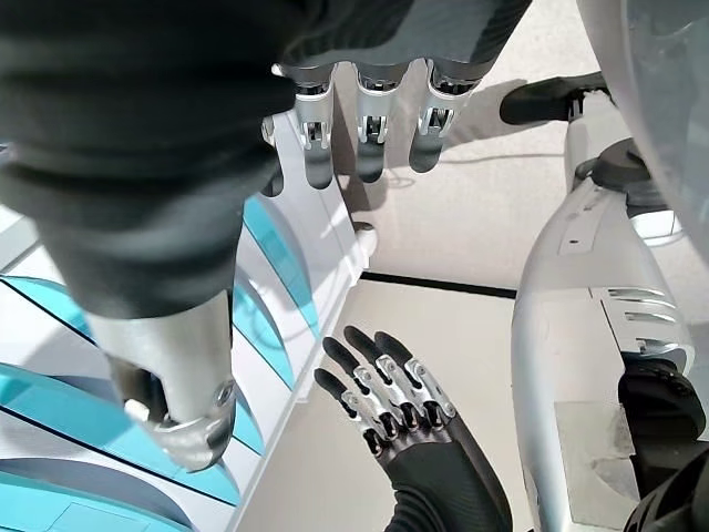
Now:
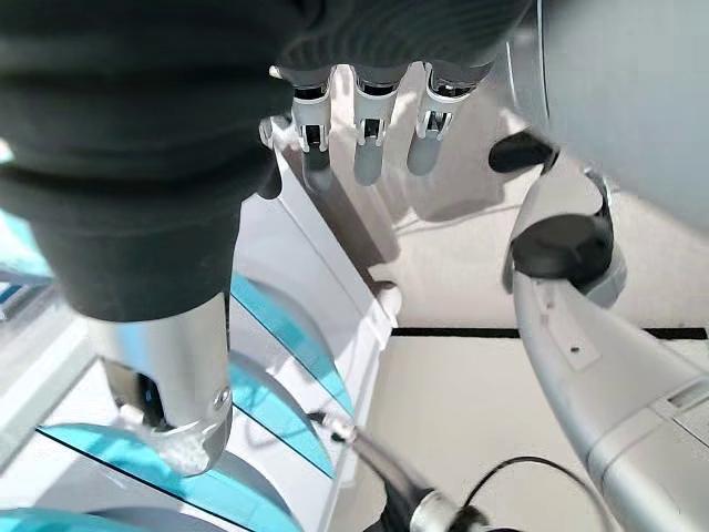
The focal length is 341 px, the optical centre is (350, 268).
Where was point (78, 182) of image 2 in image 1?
on the gripper
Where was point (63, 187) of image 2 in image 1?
on the gripper
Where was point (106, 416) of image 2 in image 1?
hidden
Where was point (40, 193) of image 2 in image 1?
on the gripper
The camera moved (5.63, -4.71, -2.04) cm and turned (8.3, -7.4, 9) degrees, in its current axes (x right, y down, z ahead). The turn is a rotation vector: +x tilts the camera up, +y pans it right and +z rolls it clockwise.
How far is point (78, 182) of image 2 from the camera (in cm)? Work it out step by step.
Match in image 1: it moves with the camera, so can't triangulate
Estimated depth: about 4.8 cm
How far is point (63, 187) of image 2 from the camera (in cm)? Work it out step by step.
Match in image 1: it moves with the camera, so can't triangulate
Estimated depth: about 4.8 cm
